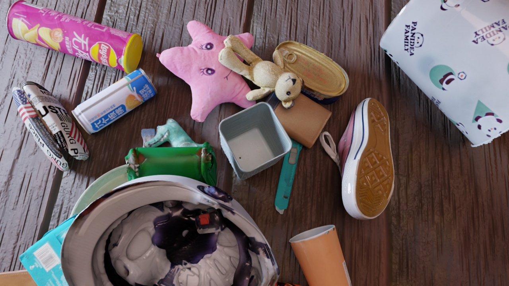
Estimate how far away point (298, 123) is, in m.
0.643
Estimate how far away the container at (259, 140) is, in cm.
59.9
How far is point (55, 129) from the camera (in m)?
0.557
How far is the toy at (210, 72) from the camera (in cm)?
64.4
